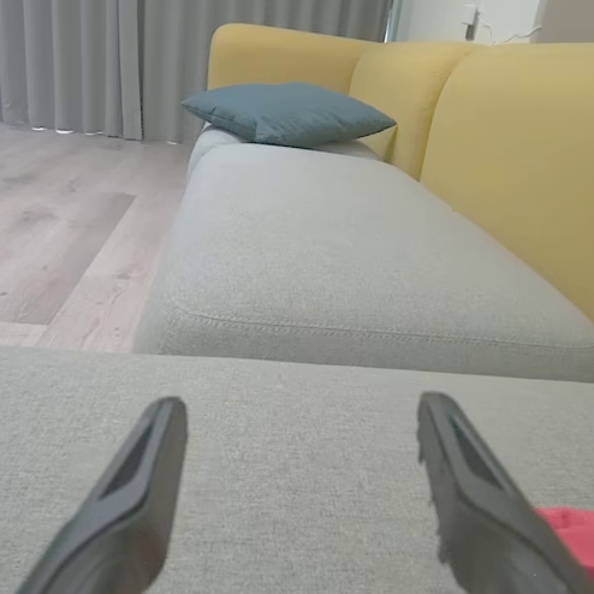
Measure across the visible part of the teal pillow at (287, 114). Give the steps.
Actual size ≈ 57.1 cm
Edges: (194, 114), (385, 114)
Apparent size = 385 − 194 = 191 px
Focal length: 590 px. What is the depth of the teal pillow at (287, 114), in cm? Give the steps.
Depth = focal length × actual size / apparent size = 590 × 57.1 / 191 = 176.4 cm
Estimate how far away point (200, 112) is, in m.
1.769
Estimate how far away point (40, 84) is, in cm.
331.4
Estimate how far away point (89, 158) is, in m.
2.851
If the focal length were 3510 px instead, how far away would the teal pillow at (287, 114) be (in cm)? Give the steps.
Depth = focal length × actual size / apparent size = 3510 × 57.1 / 191 = 1049.3 cm
